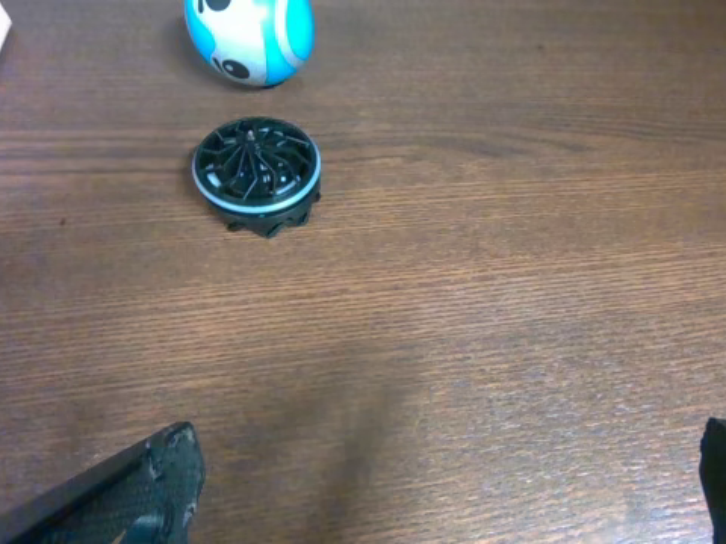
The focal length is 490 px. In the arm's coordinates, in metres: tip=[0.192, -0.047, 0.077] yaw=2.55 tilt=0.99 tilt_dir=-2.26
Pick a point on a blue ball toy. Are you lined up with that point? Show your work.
Blue ball toy: at (251, 35)
Where the gripper would land if lowered vertically: (400, 504)
Gap right in the picture ≈ -0.081 m
Gap up in the picture ≈ 0.190 m
Picture right, in the arm's axes = (cos(yaw), sin(yaw)) = (cos(2.55), sin(2.55)) = (-0.830, 0.558)
Picture up, in the arm's axes = (-sin(yaw), cos(yaw)) = (-0.558, -0.830)
Move = gap right × picture right + gap up × picture up = -0.081 × (-0.830, 0.558) + 0.190 × (-0.558, -0.830) = (-0.039, -0.203) m
Goal = tip + move = (0.192, -0.047) + (-0.039, -0.203) = (0.153, -0.250) m
Length of the move = √((-0.039)² + (-0.203)²) = 0.207 m
Lined up (within 0.02 m)? 0.207 ≥ 0.02, so no
